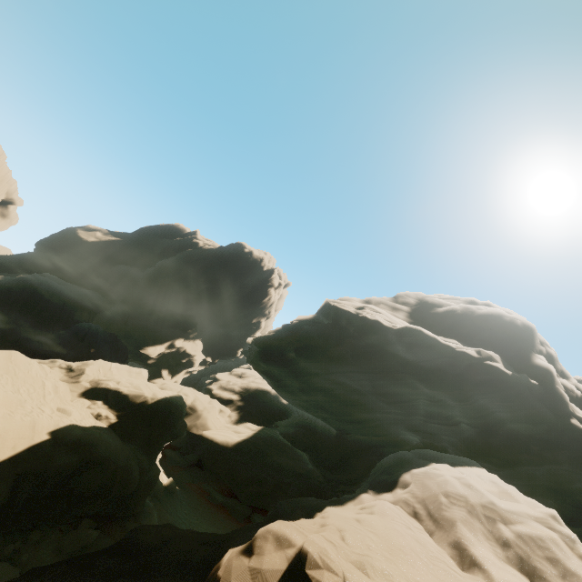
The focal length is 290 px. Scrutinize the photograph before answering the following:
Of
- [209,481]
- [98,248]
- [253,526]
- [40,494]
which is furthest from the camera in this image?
[98,248]

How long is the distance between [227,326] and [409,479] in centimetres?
4883

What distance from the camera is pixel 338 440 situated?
81.1 ft

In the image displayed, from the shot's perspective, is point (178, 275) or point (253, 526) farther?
point (178, 275)

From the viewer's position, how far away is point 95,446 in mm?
14984

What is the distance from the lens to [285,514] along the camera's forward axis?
26.2ft

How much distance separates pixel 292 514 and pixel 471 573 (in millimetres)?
4273

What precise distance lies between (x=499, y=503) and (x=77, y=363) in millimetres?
24513

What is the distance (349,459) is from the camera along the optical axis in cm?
2514

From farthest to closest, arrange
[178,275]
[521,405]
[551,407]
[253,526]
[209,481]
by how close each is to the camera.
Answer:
[178,275] > [209,481] > [551,407] > [521,405] > [253,526]

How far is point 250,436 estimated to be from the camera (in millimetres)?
32469

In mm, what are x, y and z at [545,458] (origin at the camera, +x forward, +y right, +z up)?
(19422, 16964, -11198)

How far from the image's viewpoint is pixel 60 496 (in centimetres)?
1325

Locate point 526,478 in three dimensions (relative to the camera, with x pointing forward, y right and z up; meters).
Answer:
(20.73, 16.75, -13.38)

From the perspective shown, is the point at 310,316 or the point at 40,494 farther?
the point at 310,316

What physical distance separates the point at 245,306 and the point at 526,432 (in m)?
41.7

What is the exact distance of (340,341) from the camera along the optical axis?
18.1 meters

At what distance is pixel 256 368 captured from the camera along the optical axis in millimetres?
21438

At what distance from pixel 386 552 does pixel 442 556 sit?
5.52 feet

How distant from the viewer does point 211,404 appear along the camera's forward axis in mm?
37875

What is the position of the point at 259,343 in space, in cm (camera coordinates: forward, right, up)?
(1925, -208, -346)

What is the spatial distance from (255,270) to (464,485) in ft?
155

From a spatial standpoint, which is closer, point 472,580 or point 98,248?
point 472,580
